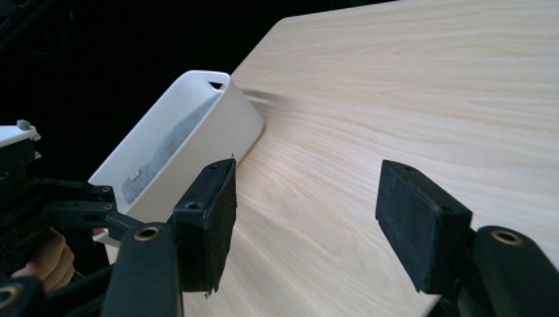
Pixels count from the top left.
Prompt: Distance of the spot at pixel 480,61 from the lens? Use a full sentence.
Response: The distance between the camera and the spot at pixel 480,61 comes out to 292 mm.

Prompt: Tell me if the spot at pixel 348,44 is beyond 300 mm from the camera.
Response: Yes

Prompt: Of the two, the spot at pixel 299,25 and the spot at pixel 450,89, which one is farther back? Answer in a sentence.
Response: Comparing the spot at pixel 450,89 and the spot at pixel 299,25, the more distant object is the spot at pixel 299,25.

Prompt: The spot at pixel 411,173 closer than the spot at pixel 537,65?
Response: Yes

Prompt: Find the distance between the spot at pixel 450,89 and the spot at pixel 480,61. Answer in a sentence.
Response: The segment joining the spot at pixel 450,89 and the spot at pixel 480,61 has a length of 41 mm.

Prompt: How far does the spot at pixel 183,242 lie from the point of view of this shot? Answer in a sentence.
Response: The camera is separated from the spot at pixel 183,242 by 68 mm.

